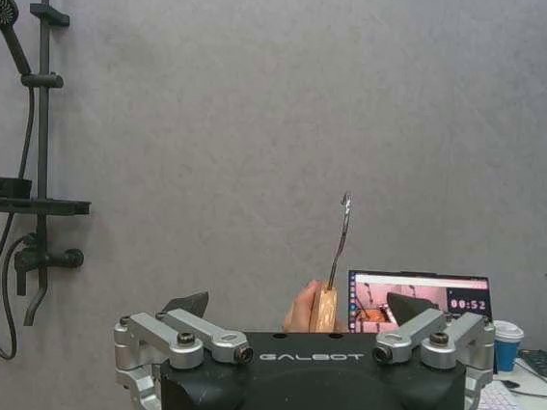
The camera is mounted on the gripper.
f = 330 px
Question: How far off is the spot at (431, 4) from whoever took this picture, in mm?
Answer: 980 millimeters

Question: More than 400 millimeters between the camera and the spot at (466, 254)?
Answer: yes

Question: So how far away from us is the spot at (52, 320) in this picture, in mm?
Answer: 1092 millimeters

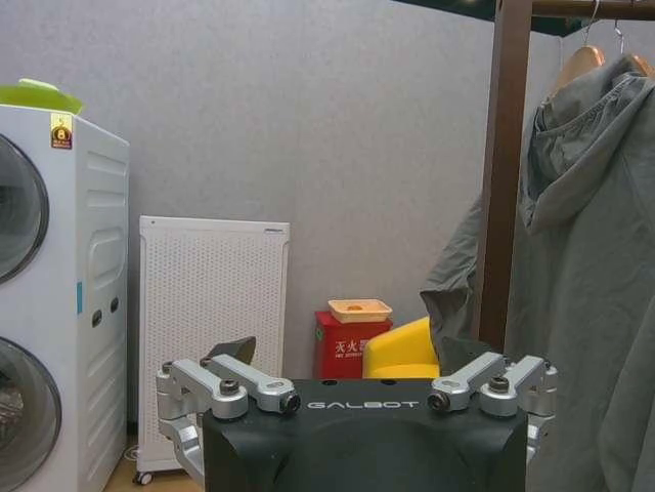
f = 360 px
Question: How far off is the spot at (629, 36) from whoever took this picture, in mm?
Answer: 1327 millimeters

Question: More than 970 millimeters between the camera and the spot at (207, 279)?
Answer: yes

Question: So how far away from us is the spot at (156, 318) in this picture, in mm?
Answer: 1179 millimeters

